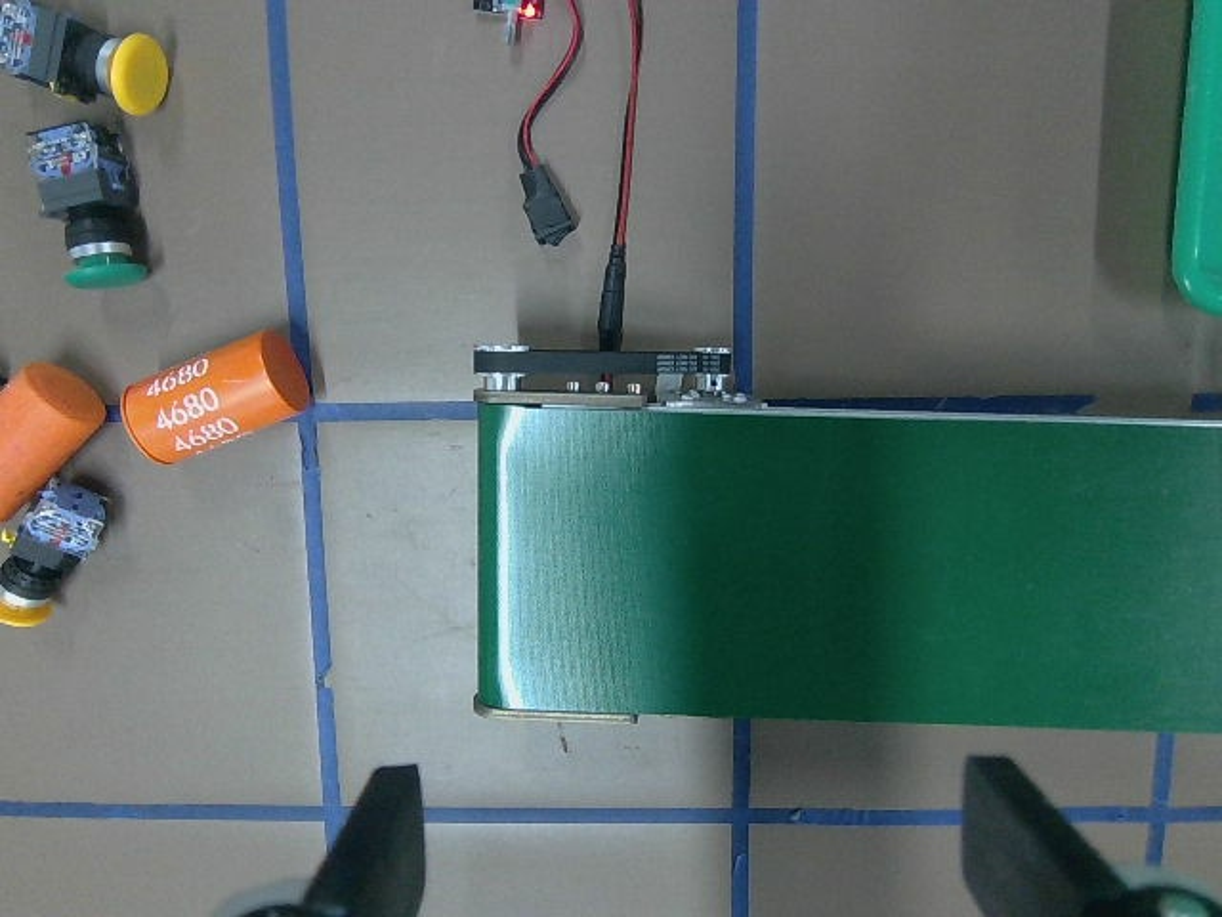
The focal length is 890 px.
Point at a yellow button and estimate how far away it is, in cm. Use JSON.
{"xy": [138, 65], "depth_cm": 43.9}
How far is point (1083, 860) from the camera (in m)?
0.111
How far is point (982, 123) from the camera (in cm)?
45.0
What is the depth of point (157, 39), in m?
0.461
